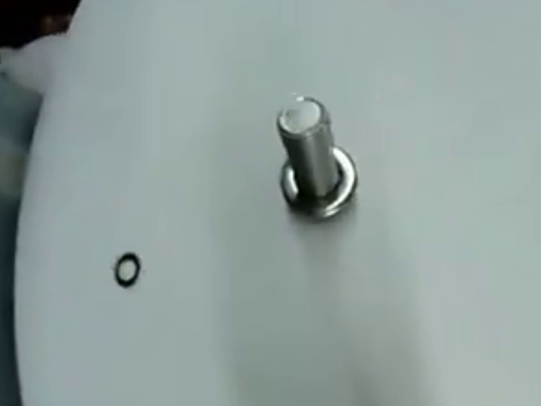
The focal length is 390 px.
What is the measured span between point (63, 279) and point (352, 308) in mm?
176

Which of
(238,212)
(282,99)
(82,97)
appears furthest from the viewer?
(82,97)

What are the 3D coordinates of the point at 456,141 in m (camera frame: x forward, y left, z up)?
(0.195, -0.098, 0.036)

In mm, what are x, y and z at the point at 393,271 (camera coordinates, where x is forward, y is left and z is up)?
(175, -57, -32)

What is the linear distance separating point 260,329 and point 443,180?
0.387ft

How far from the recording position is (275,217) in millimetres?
200

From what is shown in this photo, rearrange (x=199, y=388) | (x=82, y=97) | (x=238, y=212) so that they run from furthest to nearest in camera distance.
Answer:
(x=82, y=97), (x=238, y=212), (x=199, y=388)

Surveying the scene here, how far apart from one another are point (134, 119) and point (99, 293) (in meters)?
0.114

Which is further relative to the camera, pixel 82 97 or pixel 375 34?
pixel 82 97

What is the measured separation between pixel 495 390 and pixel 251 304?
0.404ft

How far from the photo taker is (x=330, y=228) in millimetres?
190

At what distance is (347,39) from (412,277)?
0.524ft

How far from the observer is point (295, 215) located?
0.198 metres

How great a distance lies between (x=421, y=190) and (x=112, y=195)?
7.08 inches

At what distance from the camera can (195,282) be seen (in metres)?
0.196

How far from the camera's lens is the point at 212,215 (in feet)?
0.685

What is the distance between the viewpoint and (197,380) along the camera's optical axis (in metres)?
0.176

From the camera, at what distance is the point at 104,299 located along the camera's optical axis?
0.207 metres

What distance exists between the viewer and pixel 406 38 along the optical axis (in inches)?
9.18

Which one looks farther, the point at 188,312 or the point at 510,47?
the point at 510,47

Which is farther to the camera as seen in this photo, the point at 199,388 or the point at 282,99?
the point at 282,99

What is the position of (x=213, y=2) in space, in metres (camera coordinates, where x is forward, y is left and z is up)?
(0.290, 0.054, 0.162)

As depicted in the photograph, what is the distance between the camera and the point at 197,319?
0.188 meters
